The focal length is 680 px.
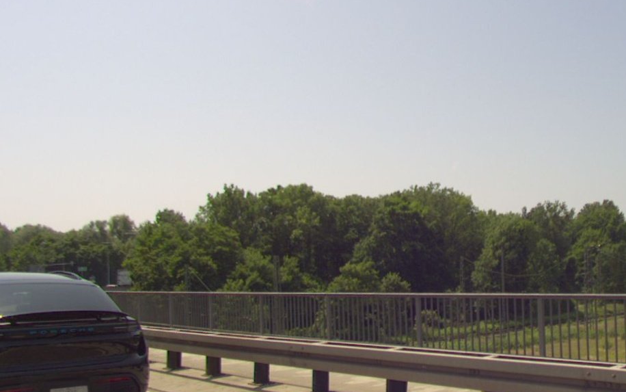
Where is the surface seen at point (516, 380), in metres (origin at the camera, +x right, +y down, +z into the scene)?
(17.08, 15.05, 54.79)

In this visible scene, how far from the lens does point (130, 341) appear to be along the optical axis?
5.81 metres

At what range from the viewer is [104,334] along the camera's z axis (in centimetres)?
571

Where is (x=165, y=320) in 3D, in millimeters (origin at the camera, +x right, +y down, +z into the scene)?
(-1270, 1063, 6156)

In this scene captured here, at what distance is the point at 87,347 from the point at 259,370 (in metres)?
3.87

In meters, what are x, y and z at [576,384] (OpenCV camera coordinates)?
(20.94, 14.51, 51.11)

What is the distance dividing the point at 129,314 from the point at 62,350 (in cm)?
56

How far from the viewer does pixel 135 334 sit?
19.3 ft

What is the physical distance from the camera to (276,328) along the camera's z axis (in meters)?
14.0

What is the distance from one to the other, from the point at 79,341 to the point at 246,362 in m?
3.61

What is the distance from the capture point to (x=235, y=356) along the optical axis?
893 cm

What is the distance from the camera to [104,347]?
567 centimetres

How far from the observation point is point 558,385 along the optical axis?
51.0 m

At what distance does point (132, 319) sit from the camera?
593 centimetres

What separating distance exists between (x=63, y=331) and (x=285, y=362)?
3244 mm

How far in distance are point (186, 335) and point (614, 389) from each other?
51229 mm

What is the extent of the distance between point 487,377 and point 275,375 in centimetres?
5112

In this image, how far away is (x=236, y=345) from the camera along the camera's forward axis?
9.03 metres
